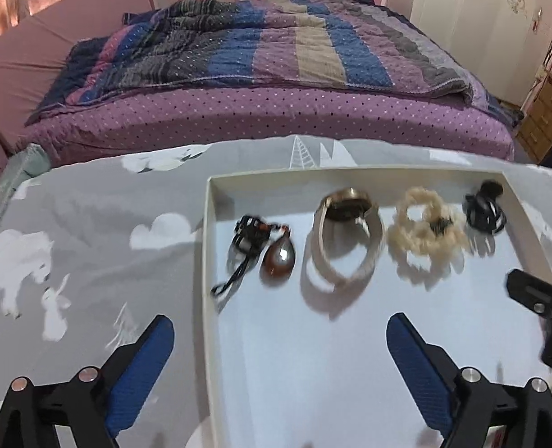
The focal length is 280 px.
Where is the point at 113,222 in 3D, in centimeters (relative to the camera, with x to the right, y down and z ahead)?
(-15.8, -0.4, 24.0)

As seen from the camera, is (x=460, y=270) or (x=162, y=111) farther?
(x=162, y=111)

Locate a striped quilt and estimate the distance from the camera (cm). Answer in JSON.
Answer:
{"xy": [270, 53], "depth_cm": 92.0}

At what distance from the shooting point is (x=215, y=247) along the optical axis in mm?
225

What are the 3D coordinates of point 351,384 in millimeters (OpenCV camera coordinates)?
(53, 111, 167)

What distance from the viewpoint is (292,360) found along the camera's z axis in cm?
17.7

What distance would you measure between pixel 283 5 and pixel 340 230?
1.933m

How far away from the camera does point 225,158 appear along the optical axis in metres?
0.284

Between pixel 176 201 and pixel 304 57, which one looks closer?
pixel 176 201

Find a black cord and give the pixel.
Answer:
(250, 236)

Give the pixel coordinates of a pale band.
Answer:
(344, 233)

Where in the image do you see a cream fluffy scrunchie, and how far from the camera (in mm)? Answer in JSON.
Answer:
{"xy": [425, 229], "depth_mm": 222}

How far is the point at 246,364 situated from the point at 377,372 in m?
0.095

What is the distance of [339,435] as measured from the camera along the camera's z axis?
0.146 meters

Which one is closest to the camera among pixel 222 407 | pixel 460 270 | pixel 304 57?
pixel 222 407

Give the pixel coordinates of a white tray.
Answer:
(213, 242)

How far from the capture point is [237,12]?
1167 mm

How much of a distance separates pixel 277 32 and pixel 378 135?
28.36 inches

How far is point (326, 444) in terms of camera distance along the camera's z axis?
14.3 centimetres

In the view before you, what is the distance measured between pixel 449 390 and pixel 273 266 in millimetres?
158

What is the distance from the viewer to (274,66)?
86.3 centimetres

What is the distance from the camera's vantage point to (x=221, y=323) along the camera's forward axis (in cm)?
19.1
